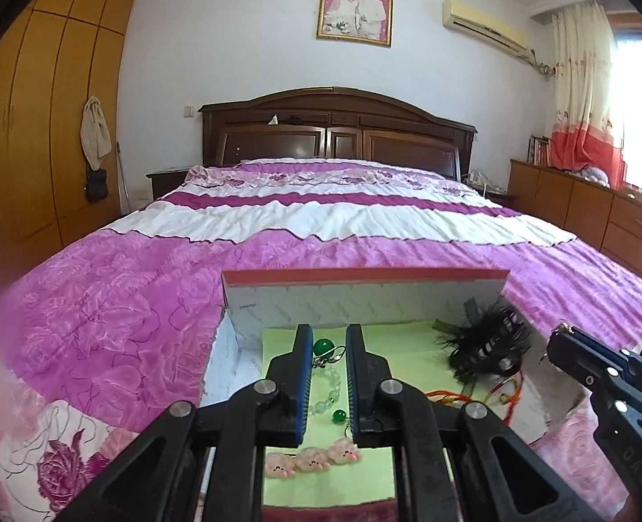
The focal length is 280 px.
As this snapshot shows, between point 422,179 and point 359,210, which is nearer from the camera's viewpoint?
point 359,210

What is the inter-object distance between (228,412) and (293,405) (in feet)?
0.063

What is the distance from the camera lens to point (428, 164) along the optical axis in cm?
177.8

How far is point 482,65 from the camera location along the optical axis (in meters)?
1.538

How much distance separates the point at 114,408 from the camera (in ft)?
0.505

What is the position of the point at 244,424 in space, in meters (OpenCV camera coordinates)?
(-0.020, 0.043, 0.061)

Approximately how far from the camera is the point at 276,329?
24.2cm

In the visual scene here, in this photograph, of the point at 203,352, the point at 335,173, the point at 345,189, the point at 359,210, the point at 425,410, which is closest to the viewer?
the point at 425,410

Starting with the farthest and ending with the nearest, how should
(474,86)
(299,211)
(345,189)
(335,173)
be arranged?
(474,86)
(335,173)
(345,189)
(299,211)

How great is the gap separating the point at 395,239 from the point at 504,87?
7.487 ft

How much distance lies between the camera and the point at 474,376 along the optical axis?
20.9 centimetres

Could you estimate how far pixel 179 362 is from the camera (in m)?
0.212

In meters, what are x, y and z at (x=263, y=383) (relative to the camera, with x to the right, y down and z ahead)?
(-0.018, 0.038, 0.079)

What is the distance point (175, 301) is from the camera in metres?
0.285

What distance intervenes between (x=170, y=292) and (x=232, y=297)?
0.425 feet

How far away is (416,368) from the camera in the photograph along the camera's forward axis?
224mm

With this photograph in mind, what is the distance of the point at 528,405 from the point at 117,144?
270.2 centimetres

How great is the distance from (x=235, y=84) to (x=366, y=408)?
7.031 ft

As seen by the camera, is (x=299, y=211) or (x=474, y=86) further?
(x=474, y=86)

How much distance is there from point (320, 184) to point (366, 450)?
3.459 feet

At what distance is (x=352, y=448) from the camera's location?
0.485ft

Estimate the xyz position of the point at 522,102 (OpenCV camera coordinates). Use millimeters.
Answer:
(1776, -1431, 1640)

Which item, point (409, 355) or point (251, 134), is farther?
point (251, 134)
